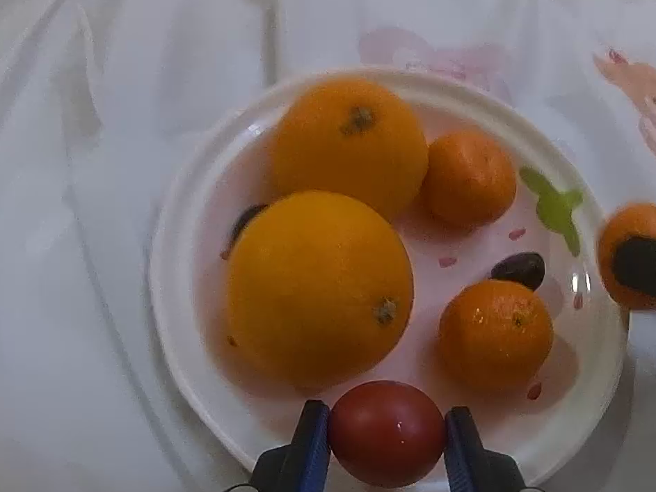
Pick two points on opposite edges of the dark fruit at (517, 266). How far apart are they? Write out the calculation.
Real span ≈ 2.0 cm
Endpoints: (500, 261), (544, 274)
Apparent span = √((544 − 500)² + (274 − 261)²) = 46 px
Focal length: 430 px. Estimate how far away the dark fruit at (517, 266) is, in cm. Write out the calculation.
Depth = focal length × real span ÷ apparent span = 430 × 2.0 ÷ 46 = 18.7 cm
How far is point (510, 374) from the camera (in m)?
0.150
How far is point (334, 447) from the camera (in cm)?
11.1
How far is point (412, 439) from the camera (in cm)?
10.8
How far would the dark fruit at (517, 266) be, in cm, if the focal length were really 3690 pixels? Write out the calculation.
Depth = focal length × real span ÷ apparent span = 3690 × 2.0 ÷ 46 = 160.4 cm
